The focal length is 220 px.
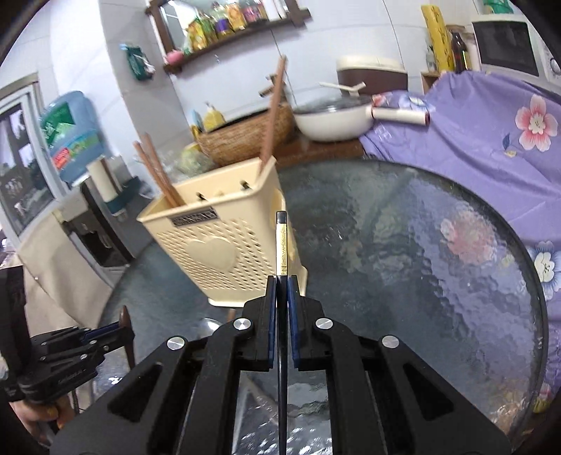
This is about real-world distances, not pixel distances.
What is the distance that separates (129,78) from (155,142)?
347 millimetres

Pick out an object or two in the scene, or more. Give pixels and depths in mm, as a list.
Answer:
- black chopstick [281,245]: 118 mm

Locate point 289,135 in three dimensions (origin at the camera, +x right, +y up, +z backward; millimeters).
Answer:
(37, 343, -767)

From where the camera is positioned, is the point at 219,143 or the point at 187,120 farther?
the point at 187,120

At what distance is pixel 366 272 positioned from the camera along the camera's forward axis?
0.815 ft

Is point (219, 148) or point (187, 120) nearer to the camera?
point (219, 148)

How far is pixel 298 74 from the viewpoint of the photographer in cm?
84.0

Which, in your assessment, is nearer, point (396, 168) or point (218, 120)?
point (396, 168)

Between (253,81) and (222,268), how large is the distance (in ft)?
3.301

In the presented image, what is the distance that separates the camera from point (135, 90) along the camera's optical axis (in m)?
0.641

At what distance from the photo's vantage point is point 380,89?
2.088 feet

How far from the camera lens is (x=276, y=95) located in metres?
0.172

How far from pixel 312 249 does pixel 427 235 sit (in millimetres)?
174

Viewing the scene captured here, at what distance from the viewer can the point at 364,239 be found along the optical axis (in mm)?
294

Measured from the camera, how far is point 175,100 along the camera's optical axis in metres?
0.923

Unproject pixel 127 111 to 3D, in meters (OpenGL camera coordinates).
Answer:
(-0.622, 0.465, -0.620)

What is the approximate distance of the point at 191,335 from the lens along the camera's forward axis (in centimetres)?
24.4

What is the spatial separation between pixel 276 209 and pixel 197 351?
14.3 cm
